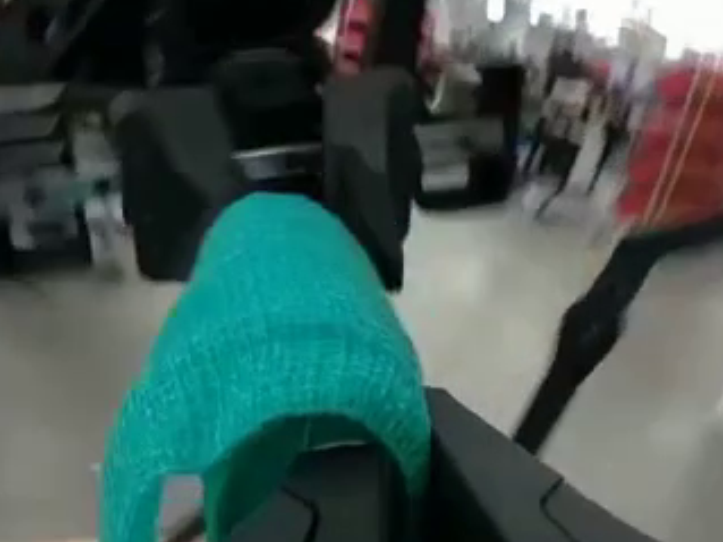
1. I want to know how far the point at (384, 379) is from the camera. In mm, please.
roughly 87 mm
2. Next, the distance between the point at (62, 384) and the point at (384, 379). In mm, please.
roughly 2701 mm
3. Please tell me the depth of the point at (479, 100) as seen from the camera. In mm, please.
roughly 235 mm
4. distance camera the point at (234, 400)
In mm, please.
roughly 86 mm
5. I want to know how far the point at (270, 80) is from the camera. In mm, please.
roughly 223 mm
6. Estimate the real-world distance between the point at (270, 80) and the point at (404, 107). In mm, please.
roughly 42 mm
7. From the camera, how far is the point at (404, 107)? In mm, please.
roughly 216 mm
